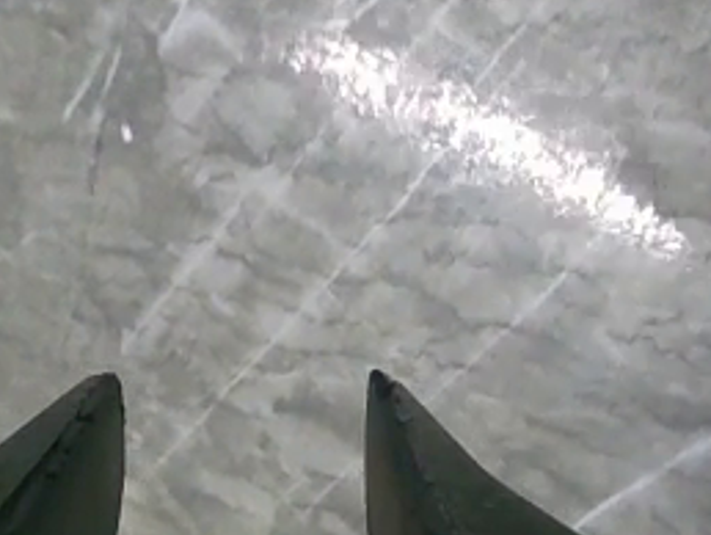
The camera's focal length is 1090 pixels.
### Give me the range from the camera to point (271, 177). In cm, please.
It's about 24.7 cm away.

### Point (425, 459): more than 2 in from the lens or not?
yes

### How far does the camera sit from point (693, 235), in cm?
It's 19.7 cm away.

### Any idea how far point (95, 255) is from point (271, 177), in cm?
6.6 cm or so.

